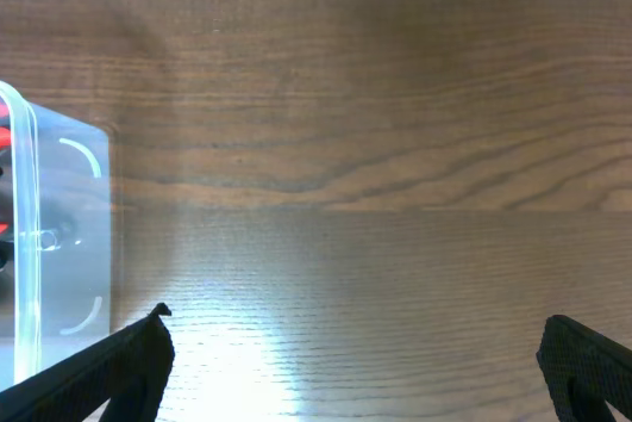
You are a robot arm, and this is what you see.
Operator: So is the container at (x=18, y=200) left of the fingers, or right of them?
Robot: I'd say left.
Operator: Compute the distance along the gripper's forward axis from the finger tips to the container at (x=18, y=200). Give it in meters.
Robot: 0.10m ahead.
